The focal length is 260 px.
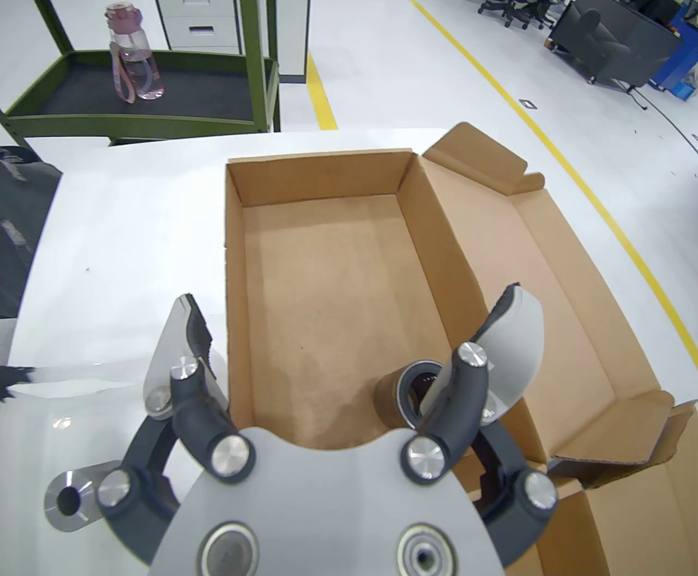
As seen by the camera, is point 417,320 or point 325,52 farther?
point 325,52

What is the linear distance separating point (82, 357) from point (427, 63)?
2504 mm

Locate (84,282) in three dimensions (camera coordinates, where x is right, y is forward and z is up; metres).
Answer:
(-0.278, 0.268, -0.005)

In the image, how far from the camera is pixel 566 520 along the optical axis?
17.2 centimetres

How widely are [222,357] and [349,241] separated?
184mm

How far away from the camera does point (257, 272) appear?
0.285 meters

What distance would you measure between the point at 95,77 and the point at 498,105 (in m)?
2.141

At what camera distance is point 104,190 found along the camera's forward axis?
0.322 metres

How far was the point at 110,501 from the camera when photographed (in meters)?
0.058

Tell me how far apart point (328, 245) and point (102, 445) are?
28.1cm

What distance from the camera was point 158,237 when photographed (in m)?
0.300

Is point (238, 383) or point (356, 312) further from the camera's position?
point (356, 312)

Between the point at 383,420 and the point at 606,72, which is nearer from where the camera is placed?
the point at 383,420

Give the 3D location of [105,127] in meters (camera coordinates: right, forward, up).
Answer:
(-0.575, 0.593, 0.366)

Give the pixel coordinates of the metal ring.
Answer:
(65, 500)

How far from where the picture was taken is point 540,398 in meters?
0.195

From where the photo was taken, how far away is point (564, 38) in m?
2.244

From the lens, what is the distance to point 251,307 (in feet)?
0.878
